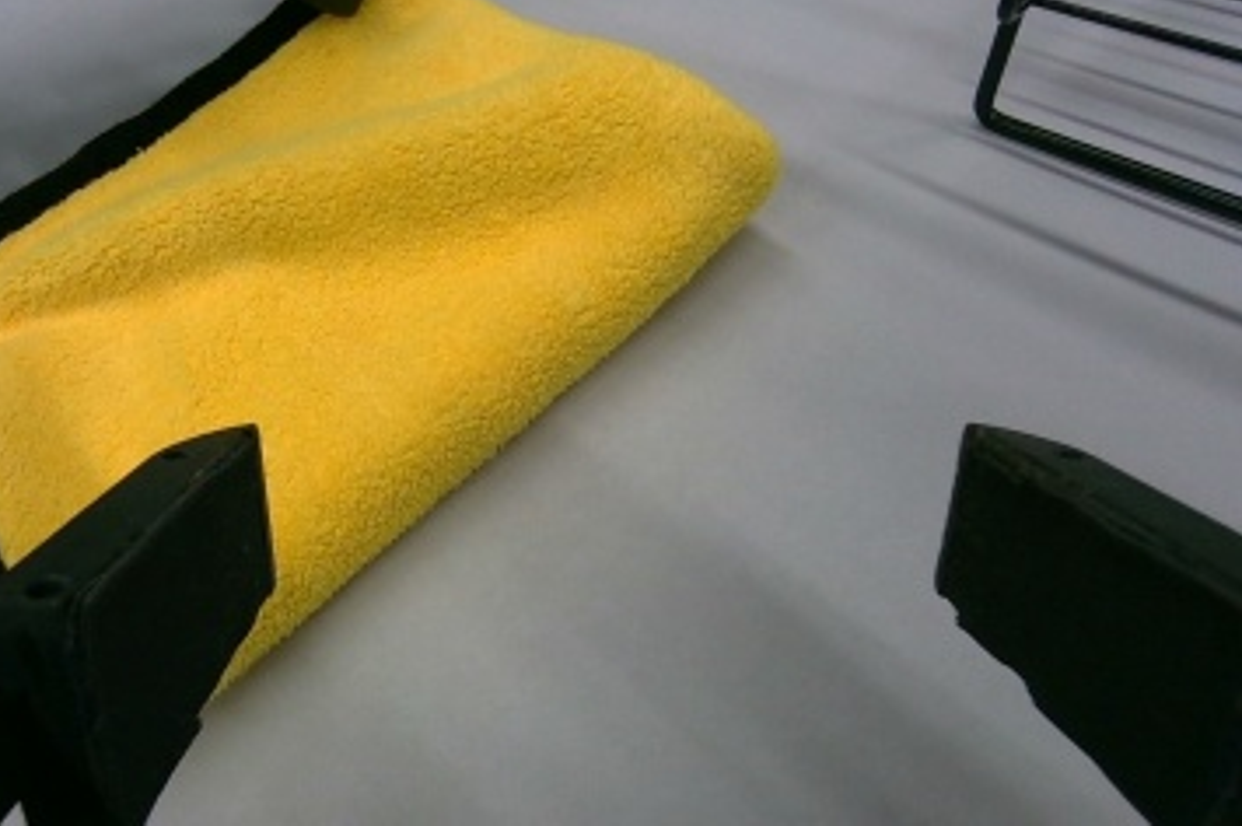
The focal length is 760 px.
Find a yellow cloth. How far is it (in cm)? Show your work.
Pixel: (362, 264)
Opposite edges: (0, 550), (584, 38)
Span in the image = √((584 − 0)² + (550 − 38)²) = 777 px
Real span ≈ 17.1 cm
Distance from the camera = focal length × real span ÷ span in the image = 760 × 17.1 ÷ 777 = 16.7 cm
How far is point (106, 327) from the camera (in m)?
0.18
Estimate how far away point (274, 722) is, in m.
0.14
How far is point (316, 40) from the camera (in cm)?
22.9
